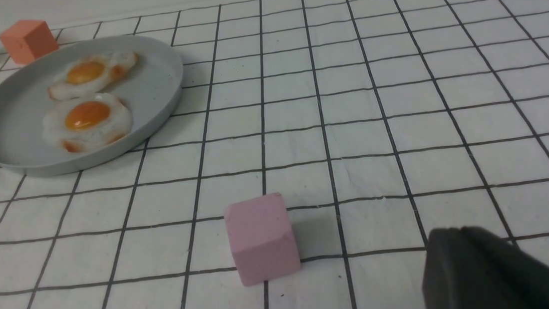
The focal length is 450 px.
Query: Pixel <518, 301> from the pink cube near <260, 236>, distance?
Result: Approximately 6.7 inches.
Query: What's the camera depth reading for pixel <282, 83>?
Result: About 16.0 inches from the camera.
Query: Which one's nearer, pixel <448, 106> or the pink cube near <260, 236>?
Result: Going with the pink cube near <260, 236>.
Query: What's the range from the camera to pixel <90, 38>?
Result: 20.7 inches.
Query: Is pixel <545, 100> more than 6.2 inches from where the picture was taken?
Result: yes
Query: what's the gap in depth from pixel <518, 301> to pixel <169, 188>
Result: Close to 9.8 inches.
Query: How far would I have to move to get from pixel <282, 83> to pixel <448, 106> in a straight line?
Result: 5.6 inches or so.
